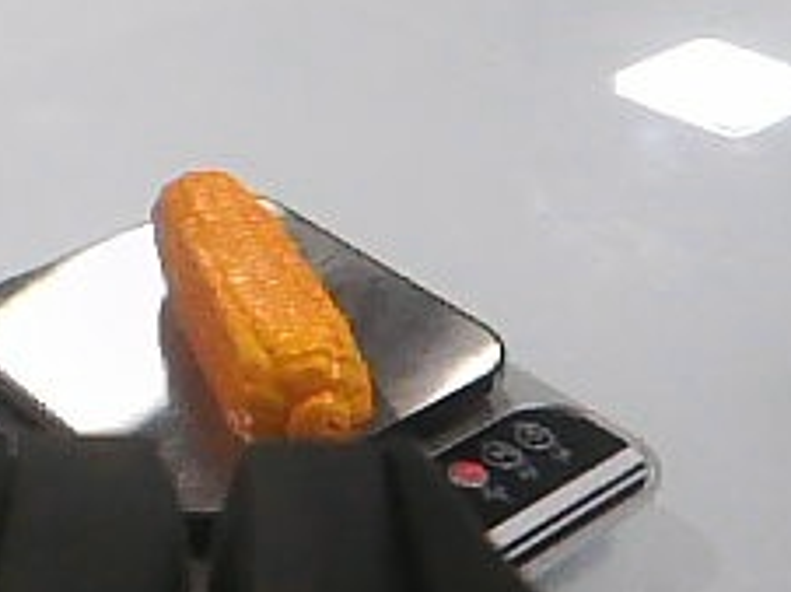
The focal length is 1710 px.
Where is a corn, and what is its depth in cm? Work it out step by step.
Location: (257, 313)
Edges: (190, 344), (319, 279)
Size in the image = sqrt((319 - 190)^2 + (344 - 279)^2) = 144 px
Real size ≈ 4.2 cm
Depth = focal length * real size / size in the image = 1710 * 4.2 / 144 = 49.9 cm
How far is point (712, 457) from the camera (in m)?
0.549
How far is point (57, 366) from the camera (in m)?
0.531
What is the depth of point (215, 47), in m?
0.830
